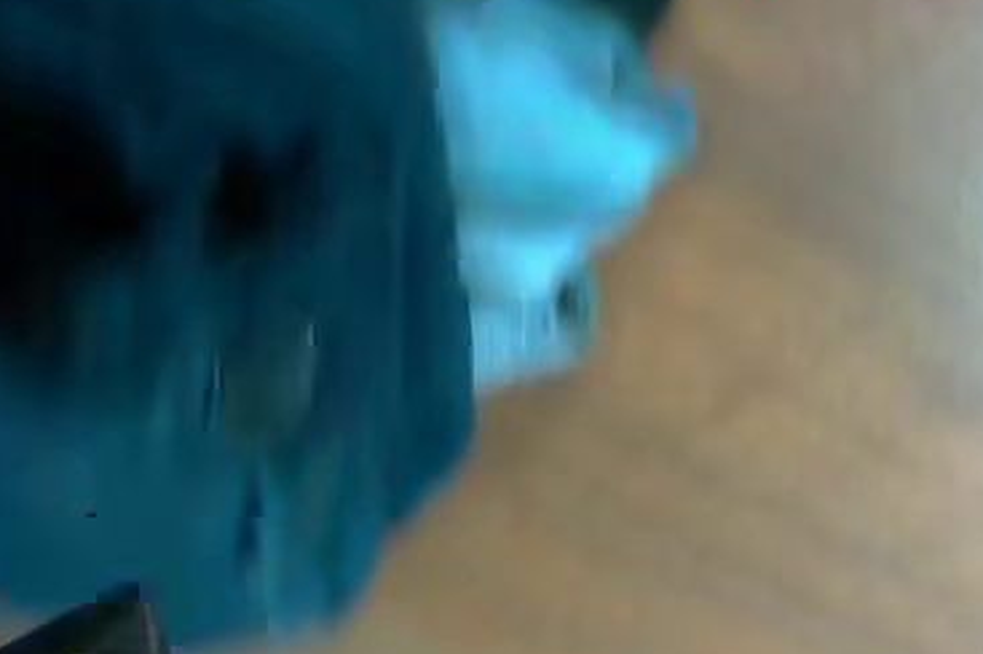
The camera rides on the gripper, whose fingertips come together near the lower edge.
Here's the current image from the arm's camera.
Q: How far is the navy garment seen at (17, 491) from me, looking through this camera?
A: 17.7 cm.
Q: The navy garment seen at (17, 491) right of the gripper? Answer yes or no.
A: No.
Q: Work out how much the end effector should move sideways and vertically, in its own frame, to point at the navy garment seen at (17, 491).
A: Left: 12.1 cm, then down: 3.6 cm.
